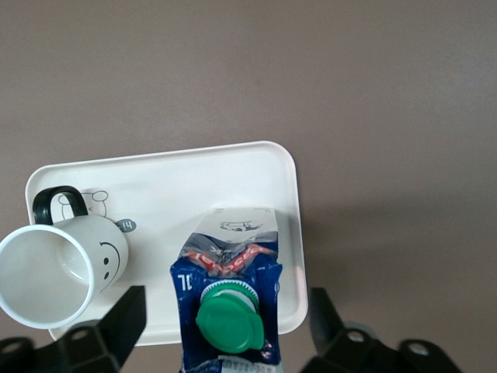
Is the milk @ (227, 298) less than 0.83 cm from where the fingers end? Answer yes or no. No
